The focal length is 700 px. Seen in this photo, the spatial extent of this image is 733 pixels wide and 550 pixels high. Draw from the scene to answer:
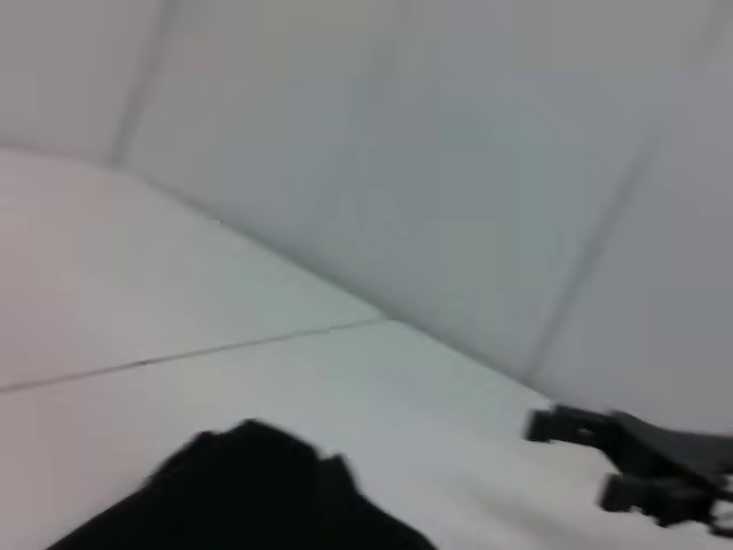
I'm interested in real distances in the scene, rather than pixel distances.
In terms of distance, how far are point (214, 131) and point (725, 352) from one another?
28.79 inches

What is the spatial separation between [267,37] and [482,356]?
1.753 feet

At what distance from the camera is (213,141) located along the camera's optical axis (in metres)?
1.038

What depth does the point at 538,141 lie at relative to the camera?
832 mm

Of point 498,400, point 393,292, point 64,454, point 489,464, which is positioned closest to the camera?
point 64,454

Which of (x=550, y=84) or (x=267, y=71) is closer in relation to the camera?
(x=550, y=84)

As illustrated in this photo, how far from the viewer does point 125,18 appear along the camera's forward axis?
38.54 inches

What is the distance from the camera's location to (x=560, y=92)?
32.25 inches

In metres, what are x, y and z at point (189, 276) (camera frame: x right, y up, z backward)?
(-0.173, 0.002, -0.713)

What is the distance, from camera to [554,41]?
81.8 cm

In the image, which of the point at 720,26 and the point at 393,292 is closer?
the point at 720,26

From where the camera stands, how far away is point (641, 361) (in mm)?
792

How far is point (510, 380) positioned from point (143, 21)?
0.707 m

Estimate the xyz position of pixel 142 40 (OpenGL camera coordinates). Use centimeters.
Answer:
(-31.0, 34.2, -101.2)

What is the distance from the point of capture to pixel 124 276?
64.5cm

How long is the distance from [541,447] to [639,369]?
205 mm

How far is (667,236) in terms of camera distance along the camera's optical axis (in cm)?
77.7

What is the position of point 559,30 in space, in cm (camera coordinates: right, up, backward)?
(23.3, 28.8, -81.6)

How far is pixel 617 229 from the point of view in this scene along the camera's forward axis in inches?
31.40

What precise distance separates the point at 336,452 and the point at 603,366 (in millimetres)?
435

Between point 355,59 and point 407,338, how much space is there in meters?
0.384

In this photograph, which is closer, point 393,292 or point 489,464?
point 489,464

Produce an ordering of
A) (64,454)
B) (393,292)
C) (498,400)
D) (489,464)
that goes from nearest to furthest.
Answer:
1. (64,454)
2. (489,464)
3. (498,400)
4. (393,292)
